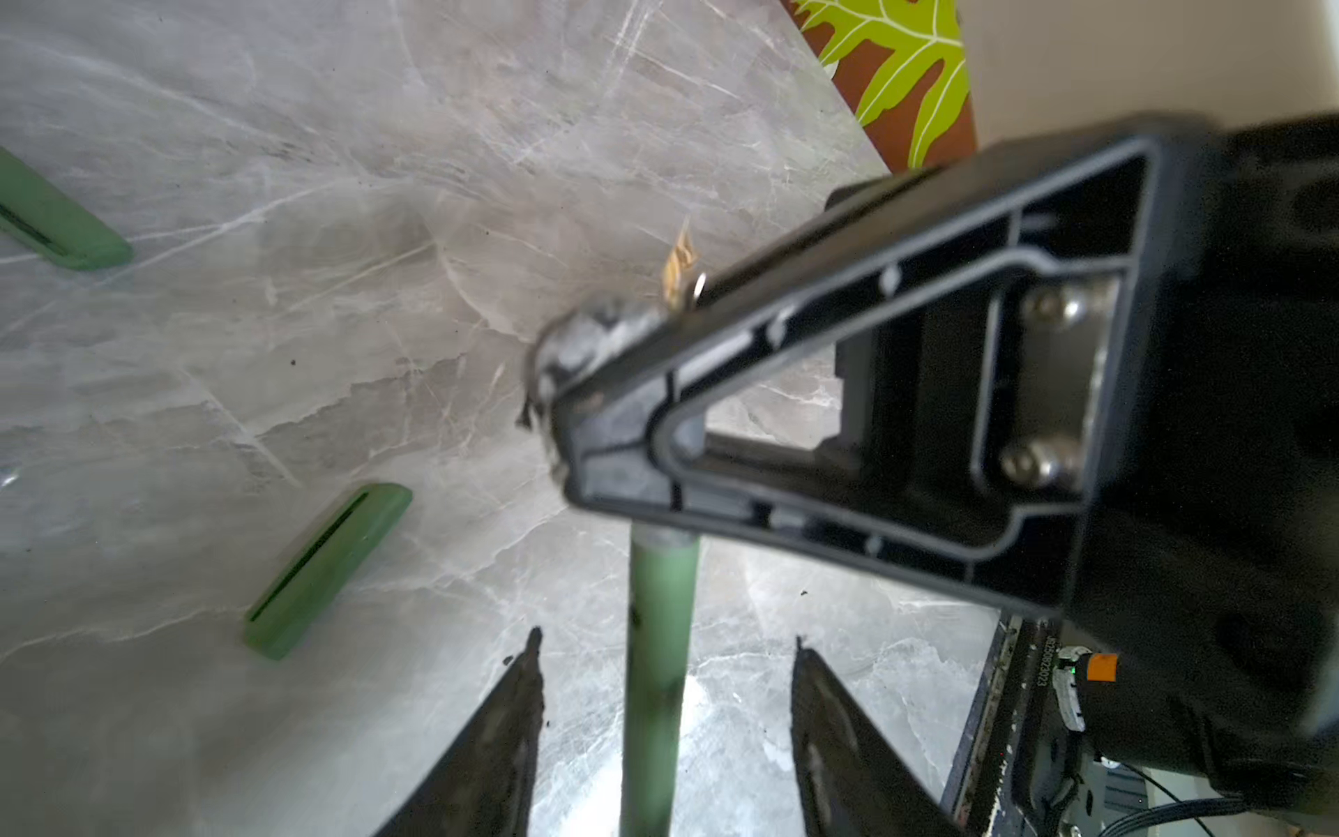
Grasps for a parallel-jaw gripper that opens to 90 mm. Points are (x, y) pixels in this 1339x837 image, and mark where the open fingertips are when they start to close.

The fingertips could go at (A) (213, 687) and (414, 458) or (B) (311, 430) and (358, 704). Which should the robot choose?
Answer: A

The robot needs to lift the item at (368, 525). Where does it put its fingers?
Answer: [[220, 684], [424, 467]]

